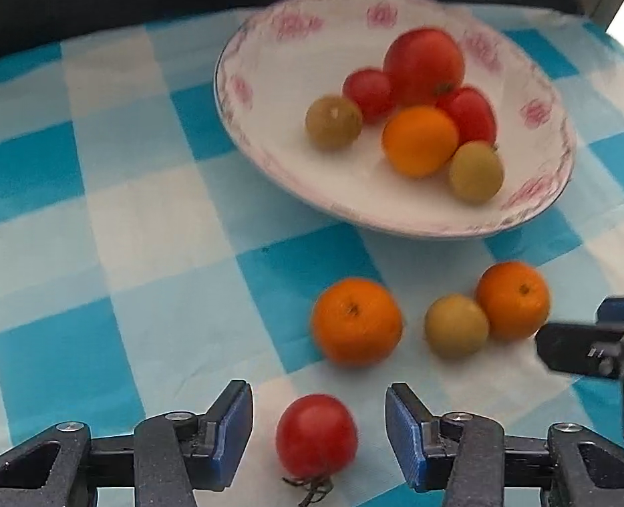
Of pixel (x=298, y=397) and pixel (x=228, y=107), the more distant from the viewpoint is pixel (x=228, y=107).
Along the camera's viewing axis, pixel (x=48, y=236) is 0.20 meters out.
Along the optical axis, pixel (x=514, y=125) is offset behind pixel (x=34, y=320) by 0.07 meters.
By my estimate, pixel (x=172, y=297) is 0.20 meters from the camera.
